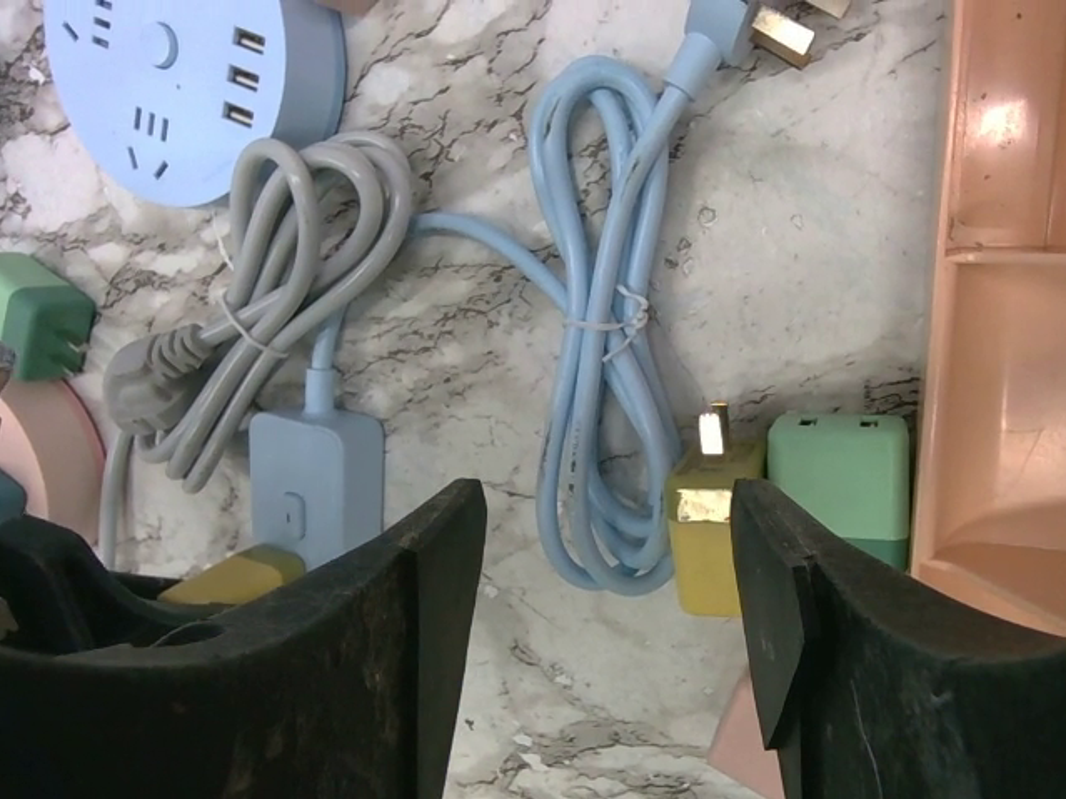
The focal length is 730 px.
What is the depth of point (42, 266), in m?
0.318
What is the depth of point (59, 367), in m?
0.320
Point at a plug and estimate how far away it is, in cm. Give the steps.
Position in the image: (316, 451)
Opposite edges: (252, 489), (382, 489)
Apparent size = 382 − 252 = 130 px
Physical size ≈ 4.8 cm
Depth = focal length × physical size ÷ apparent size = 730 × 4.8 ÷ 130 = 27.0 cm
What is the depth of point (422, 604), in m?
0.102
